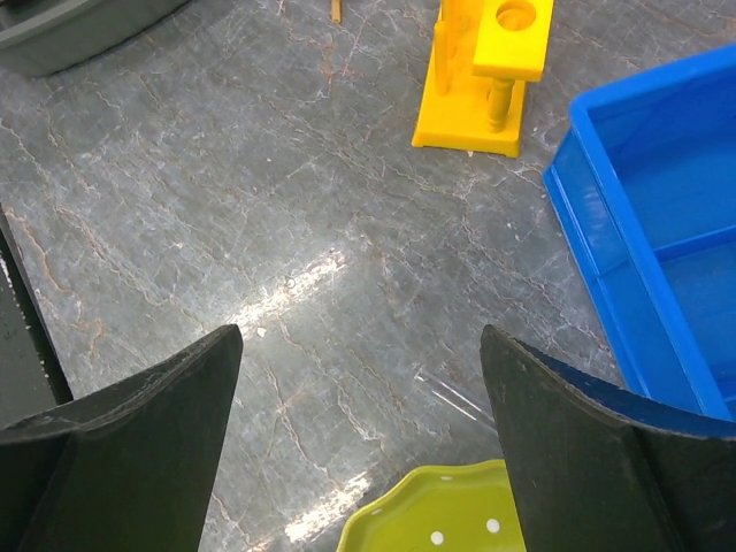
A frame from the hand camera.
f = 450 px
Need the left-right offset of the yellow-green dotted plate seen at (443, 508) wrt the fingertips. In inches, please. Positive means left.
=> -1.9
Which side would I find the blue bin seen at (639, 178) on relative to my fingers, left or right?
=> right
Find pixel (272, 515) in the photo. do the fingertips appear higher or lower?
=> higher
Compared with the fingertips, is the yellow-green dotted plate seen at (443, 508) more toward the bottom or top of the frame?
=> bottom
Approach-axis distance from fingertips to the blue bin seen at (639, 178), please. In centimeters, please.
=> 17.2
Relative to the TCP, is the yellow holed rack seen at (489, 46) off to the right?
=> yes
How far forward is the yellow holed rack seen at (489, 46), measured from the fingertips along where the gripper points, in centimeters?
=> 17.9
